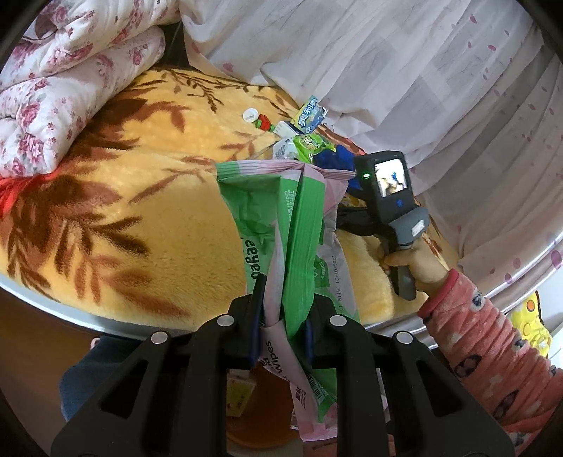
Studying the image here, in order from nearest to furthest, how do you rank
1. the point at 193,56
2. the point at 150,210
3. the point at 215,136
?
the point at 150,210, the point at 215,136, the point at 193,56

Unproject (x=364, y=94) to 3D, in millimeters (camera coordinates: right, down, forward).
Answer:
(262, -436, 565)

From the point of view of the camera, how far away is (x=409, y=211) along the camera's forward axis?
0.260 metres

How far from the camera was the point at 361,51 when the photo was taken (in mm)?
445

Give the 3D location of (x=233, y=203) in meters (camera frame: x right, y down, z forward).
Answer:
(-0.026, -0.013, 0.109)

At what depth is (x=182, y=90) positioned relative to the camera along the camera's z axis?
1.184 ft

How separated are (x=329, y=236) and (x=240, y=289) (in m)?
0.103

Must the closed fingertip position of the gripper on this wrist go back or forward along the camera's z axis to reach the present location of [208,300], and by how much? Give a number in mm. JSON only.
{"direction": "forward", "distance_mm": 38}

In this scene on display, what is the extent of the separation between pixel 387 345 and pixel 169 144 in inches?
13.52

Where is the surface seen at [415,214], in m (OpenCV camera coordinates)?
(0.178, -0.019, 0.251)

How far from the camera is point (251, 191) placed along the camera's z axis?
0.105 m

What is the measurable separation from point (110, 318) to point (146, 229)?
0.087 meters

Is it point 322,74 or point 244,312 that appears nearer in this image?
point 244,312

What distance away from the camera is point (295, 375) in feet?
0.281

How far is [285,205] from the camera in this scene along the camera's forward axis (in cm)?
9.0

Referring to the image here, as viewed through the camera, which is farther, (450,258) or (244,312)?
(450,258)

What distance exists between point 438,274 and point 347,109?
1.928 ft

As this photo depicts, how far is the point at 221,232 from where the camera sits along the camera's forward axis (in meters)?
0.208

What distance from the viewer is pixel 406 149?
29.25 inches

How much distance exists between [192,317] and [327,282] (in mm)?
118

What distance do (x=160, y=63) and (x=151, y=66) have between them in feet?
0.242

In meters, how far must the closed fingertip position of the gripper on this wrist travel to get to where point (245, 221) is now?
0.047

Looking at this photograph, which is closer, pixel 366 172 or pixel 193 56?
pixel 366 172

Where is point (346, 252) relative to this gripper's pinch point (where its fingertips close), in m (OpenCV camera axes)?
(0.089, -0.002, 0.166)

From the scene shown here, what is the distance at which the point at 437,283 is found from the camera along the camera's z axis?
0.824 ft

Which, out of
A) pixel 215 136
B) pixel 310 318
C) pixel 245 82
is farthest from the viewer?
pixel 245 82

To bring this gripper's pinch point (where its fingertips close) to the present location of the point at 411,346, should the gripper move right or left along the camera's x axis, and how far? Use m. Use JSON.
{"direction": "right", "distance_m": 0.046}
